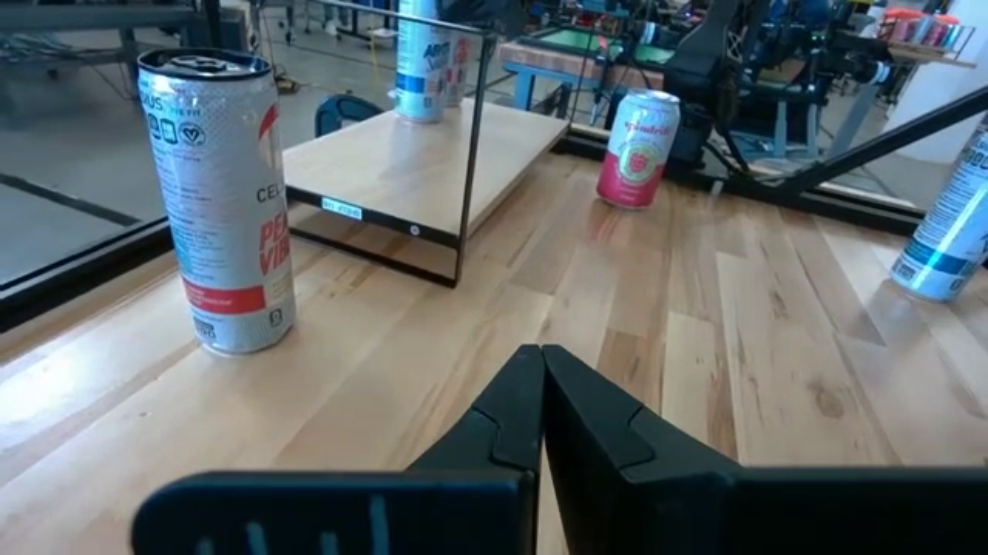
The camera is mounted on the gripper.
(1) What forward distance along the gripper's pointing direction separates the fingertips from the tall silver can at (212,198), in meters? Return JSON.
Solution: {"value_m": 0.139}
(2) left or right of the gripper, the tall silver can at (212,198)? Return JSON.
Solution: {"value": "left"}
